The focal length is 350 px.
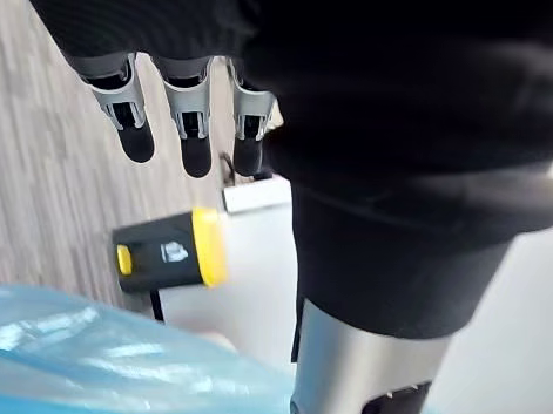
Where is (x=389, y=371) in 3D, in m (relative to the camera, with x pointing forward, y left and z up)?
(0.079, -0.025, -0.037)

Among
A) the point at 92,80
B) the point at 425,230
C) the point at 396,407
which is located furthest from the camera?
the point at 92,80

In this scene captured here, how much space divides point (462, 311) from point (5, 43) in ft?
3.97

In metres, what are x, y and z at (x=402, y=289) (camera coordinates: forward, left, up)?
(0.069, -0.024, -0.016)

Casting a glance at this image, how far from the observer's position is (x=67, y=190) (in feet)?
3.47

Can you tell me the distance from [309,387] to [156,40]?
3.52 inches

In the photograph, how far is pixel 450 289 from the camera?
6.9cm

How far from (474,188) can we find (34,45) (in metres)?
1.30

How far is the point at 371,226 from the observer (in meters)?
0.06

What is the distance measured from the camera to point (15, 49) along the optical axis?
3.091ft

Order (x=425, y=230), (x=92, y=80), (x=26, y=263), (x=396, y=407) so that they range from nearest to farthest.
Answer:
(x=425, y=230)
(x=396, y=407)
(x=92, y=80)
(x=26, y=263)

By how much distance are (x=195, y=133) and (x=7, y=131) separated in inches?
37.74

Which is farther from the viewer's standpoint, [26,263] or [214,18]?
[26,263]

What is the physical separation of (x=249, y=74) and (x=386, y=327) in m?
0.06

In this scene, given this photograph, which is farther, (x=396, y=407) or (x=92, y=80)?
(x=92, y=80)

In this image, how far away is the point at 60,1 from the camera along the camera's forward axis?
2.72 inches

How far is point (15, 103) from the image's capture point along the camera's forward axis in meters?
0.92

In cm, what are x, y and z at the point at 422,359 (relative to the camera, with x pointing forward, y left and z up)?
(7.9, -3.2, -3.4)

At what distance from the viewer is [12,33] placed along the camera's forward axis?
942 millimetres

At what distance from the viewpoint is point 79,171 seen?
44.23 inches

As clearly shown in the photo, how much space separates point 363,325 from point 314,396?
2.9cm

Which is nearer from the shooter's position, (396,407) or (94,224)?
(396,407)

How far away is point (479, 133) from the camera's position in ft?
0.18
